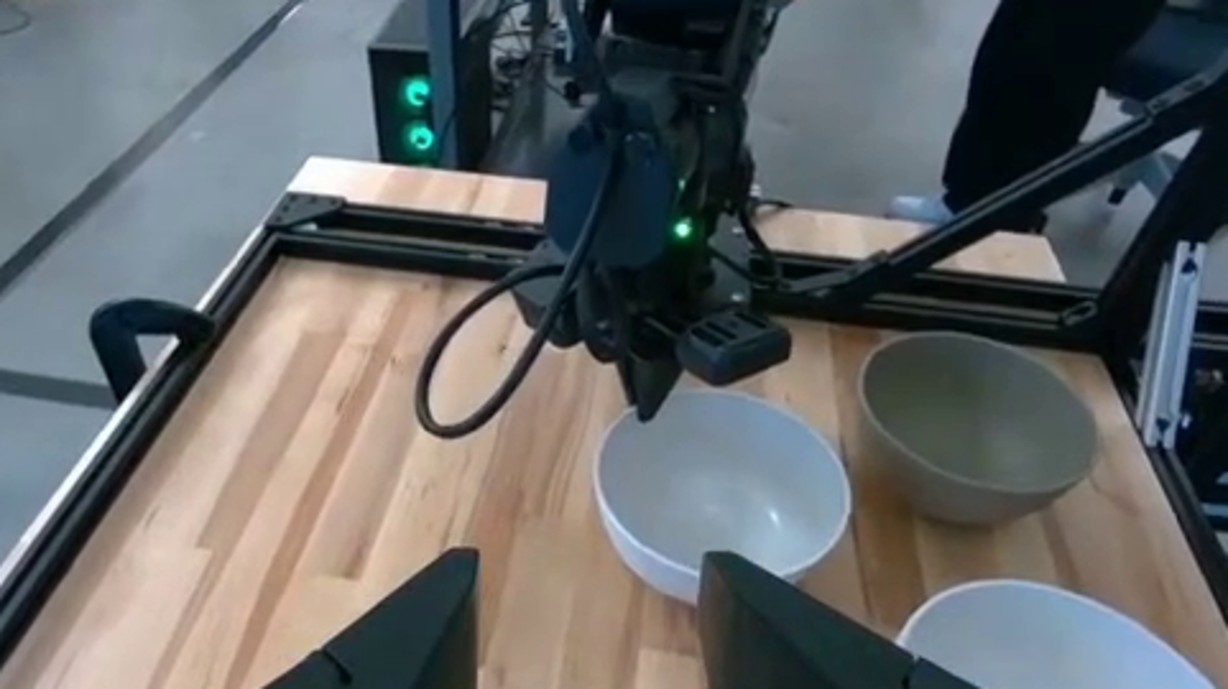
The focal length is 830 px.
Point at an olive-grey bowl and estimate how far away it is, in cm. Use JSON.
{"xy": [979, 424], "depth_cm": 58.5}
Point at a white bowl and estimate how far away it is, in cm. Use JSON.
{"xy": [723, 475], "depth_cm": 54.8}
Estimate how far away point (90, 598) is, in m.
0.511
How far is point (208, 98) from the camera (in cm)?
304.3
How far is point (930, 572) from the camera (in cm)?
53.4
